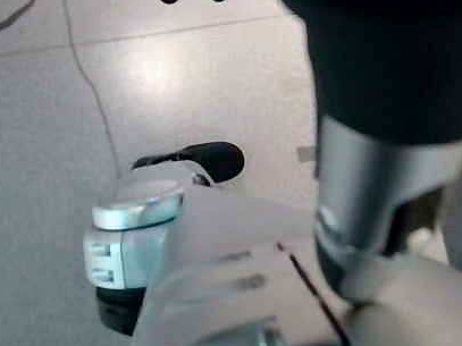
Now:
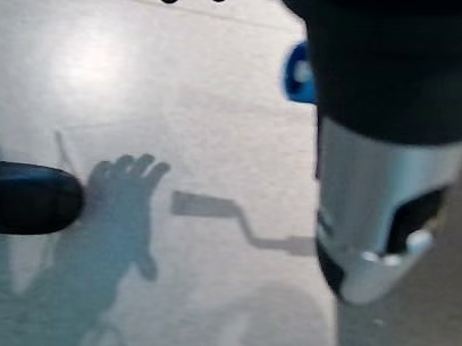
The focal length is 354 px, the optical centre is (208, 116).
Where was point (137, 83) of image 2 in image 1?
[255, 88]
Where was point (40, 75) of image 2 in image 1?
[199, 102]
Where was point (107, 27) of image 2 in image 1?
[225, 59]
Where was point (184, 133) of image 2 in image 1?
[295, 111]
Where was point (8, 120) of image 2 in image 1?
[192, 134]
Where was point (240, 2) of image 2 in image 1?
hidden
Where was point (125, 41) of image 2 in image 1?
[239, 64]
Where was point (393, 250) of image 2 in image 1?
on the gripper
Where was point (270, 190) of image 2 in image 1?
hidden
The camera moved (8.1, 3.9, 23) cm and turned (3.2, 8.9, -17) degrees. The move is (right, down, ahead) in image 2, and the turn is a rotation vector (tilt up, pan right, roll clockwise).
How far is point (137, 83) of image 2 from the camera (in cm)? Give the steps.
Same point in image 1: (255, 88)
Lens distortion: small
With the camera's turn undone = (255, 88) rotated by (-3.2, -8.9, 17) degrees = (204, 114)
Disparity in x = 204 - 137 = 67 px
Pixels from centre = 204 - 208 = -4 px
Depth = (focal length * move right - pixels from centre * move ahead) / disparity = (354 * 8.1 - (-4) * 23) / 67 = (2867.4 - (-92)) / 67 = 2959.4 / 67 = 44.2 cm
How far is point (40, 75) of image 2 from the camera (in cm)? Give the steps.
Same point in image 1: (199, 102)
Lens distortion: small
With the camera's turn undone = (199, 102) rotated by (-3.2, -8.9, 17) degrees = (146, 111)
Disparity in x = 146 - 40 = 106 px
Pixels from centre = 146 - 208 = -62 px
Depth = (focal length * move right - pixels from centre * move ahead) / disparity = (354 * 8.1 - (-62) * 23) / 106 = (2867.4 - (-1426)) / 106 = 4293.4 / 106 = 40.5 cm
